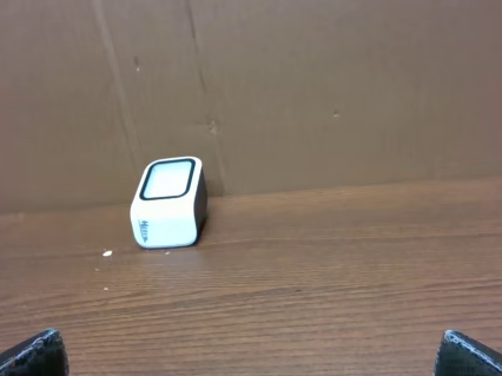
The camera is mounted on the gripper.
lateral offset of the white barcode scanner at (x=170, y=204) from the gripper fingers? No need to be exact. 11 centimetres to the left
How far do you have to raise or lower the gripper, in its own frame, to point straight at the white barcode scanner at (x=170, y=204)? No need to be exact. 13 centimetres down
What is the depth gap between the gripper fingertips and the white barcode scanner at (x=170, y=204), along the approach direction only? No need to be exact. 39 centimetres
